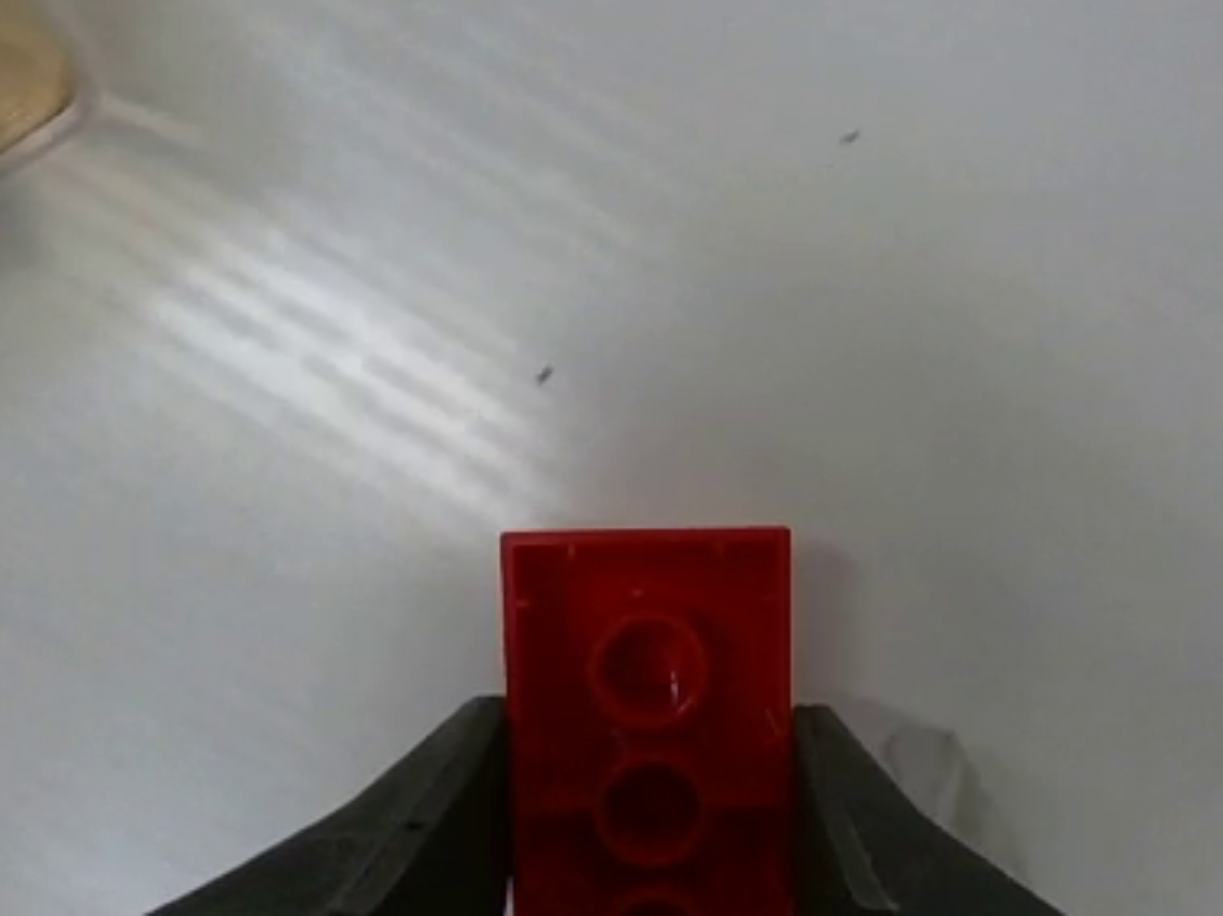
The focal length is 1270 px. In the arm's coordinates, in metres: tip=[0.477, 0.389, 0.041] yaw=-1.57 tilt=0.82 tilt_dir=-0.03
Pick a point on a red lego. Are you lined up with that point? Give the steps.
Red lego: pixel (646, 637)
Spot straight below the gripper: (650, 733)
Offset right in the image: about -0.001 m
Offset up in the image: about 0.012 m
Image right, in the arm's axes = (cos(yaw), sin(yaw)) = (cos(-1.57), sin(-1.57)) = (0.001, -1.000)
Image up, in the arm's axes = (-sin(yaw), cos(yaw)) = (1.000, 0.001)
Move = offset right * image right + offset up * image up = -0.001 * (0.001, -1.000) + 0.012 * (1.000, 0.001) = (0.012, 0.001) m
Goal = tip + move = (0.477, 0.389) + (0.012, 0.001) = (0.489, 0.390) m
Length of the move = sqrt(0.012^2 + 0.001^2) = 0.012 m
Lined up (within 0.02 m)? 0.012 < 0.02, so yes
